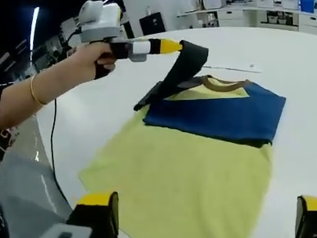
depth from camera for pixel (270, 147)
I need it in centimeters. 22.2 centimeters
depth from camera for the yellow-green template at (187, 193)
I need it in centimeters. 23.4 centimeters
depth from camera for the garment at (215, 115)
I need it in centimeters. 33.3 centimeters
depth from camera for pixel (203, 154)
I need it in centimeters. 27.6 centimeters
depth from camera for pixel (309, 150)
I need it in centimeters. 18.7 centimeters
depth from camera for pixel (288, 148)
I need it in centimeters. 21.1 centimeters
